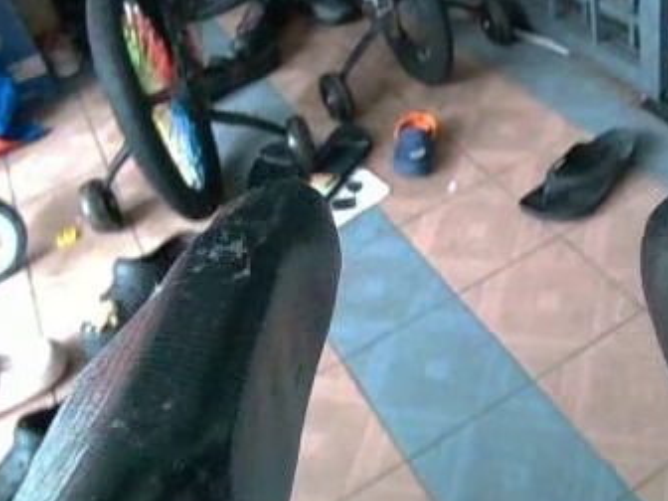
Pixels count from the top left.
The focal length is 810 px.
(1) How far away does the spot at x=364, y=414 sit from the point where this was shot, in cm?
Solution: ~107.5 centimetres
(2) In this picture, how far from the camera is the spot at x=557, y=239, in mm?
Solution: ~1160 millimetres
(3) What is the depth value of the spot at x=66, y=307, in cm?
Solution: ~134.4 centimetres
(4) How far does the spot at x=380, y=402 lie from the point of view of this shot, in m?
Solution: ~1.079 metres
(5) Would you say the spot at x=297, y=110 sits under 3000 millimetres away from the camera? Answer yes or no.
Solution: yes
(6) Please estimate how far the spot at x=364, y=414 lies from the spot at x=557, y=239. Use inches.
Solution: ~14.8 inches
